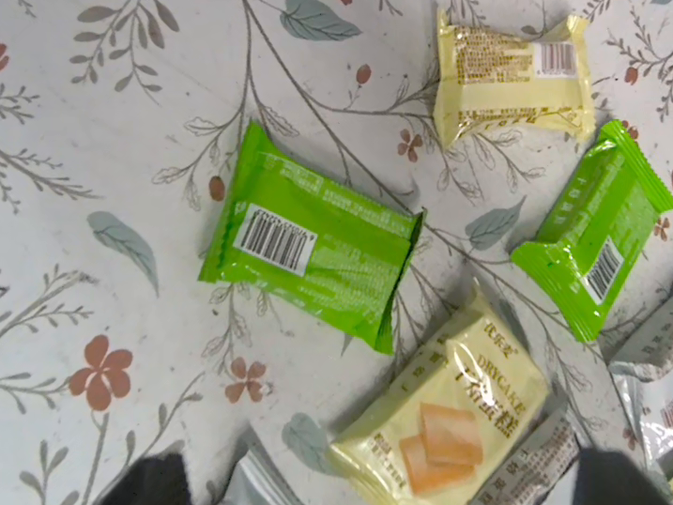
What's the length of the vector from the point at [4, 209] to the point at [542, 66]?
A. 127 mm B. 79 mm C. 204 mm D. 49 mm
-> C
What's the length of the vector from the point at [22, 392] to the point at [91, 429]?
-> 23 mm.
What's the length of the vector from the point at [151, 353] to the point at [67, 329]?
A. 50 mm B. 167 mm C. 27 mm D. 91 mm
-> C
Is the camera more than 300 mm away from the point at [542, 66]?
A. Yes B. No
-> B
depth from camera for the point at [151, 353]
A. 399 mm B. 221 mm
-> B
